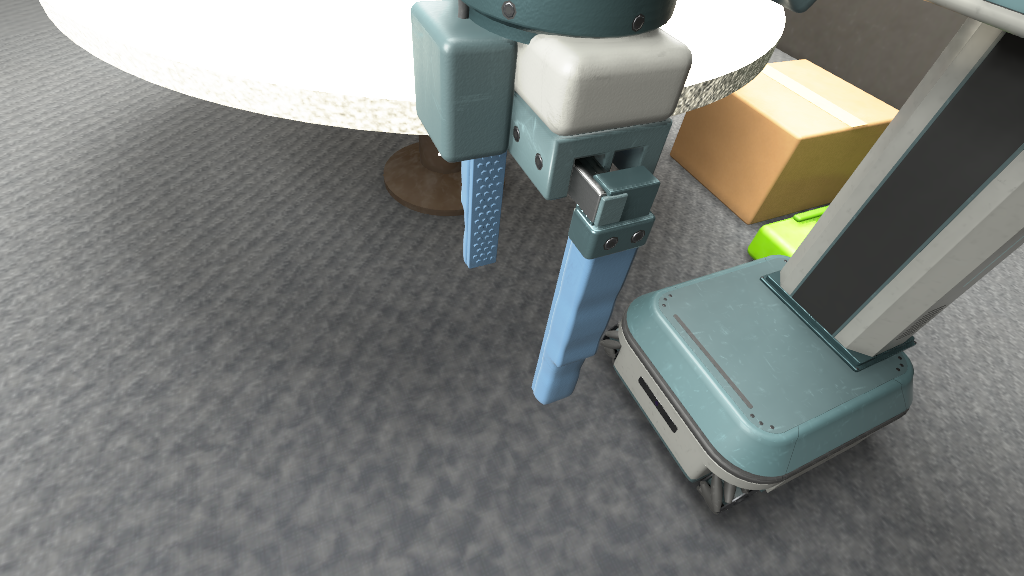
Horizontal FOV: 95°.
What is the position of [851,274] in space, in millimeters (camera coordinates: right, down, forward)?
(687, -27, 961)

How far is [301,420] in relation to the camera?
3.532ft

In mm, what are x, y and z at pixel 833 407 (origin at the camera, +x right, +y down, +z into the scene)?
(630, 234, 931)

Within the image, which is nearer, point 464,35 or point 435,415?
point 464,35

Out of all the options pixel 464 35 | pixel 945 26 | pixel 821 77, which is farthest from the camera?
pixel 945 26

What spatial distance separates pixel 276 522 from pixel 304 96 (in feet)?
2.614

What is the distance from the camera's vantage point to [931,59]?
7.607 feet

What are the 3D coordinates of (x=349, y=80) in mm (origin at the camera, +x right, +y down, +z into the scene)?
(-226, -289, 661)

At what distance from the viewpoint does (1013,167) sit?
2.308ft

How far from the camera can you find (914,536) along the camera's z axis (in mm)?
1037

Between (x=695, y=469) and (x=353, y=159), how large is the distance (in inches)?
59.50

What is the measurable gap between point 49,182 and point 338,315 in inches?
44.12

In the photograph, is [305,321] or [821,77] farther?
[821,77]

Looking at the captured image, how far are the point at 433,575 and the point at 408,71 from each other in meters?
0.886

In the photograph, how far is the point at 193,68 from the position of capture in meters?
0.659

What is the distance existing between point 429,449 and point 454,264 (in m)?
0.585

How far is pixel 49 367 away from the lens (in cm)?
110.2

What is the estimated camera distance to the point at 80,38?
29.19 inches

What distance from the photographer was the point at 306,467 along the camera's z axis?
1009 millimetres

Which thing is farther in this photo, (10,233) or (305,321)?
(10,233)

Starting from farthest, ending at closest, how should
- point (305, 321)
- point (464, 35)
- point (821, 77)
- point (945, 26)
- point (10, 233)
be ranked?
point (945, 26)
point (821, 77)
point (10, 233)
point (305, 321)
point (464, 35)

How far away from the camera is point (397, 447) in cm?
105.7
